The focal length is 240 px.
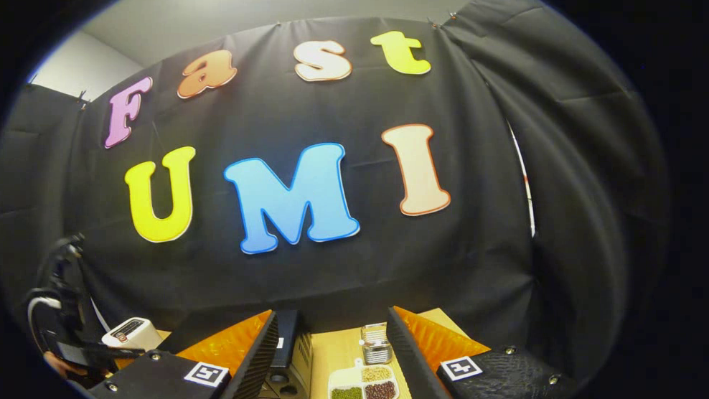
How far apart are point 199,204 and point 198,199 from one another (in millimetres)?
18

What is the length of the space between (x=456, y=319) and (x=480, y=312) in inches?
4.19

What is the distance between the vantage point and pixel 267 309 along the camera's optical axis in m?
0.575

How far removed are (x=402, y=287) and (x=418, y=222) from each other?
23.2cm

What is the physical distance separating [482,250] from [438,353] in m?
0.742

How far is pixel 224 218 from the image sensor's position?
564 millimetres

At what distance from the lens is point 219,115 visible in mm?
568

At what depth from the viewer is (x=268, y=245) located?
0.585 meters

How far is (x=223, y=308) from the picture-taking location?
547 mm

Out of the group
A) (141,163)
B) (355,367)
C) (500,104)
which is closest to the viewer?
(355,367)

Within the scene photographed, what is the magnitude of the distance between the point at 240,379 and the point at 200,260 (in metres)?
0.651

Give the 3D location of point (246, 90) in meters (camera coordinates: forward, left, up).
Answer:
(0.588, 0.323, 0.403)

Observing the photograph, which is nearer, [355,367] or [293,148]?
[355,367]

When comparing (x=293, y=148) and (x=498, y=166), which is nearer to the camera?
(x=293, y=148)

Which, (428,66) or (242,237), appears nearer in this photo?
(242,237)

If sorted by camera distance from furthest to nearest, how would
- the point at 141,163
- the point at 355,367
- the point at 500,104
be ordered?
the point at 500,104
the point at 141,163
the point at 355,367

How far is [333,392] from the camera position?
33.1 centimetres

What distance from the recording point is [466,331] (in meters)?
0.664

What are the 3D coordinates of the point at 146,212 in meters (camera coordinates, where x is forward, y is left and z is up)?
(0.500, 0.654, -0.027)

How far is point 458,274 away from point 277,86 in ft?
2.971

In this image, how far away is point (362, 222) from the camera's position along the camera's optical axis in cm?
63.4

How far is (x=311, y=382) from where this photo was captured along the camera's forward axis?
376 millimetres

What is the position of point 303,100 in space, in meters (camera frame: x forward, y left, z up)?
(0.622, 0.142, 0.341)
